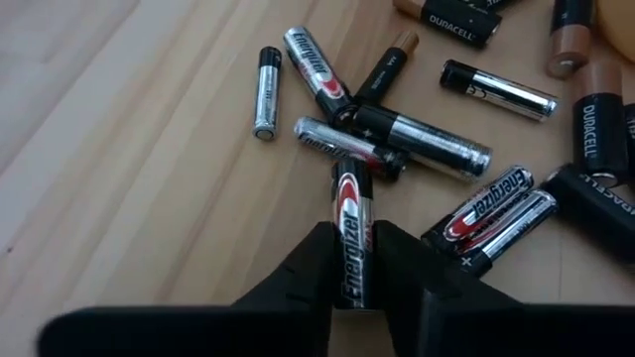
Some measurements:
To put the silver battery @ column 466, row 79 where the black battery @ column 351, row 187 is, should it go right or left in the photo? Left.
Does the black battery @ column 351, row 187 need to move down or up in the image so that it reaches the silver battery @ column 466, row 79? Up.
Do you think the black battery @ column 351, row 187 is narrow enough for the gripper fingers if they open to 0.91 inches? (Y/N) Y.
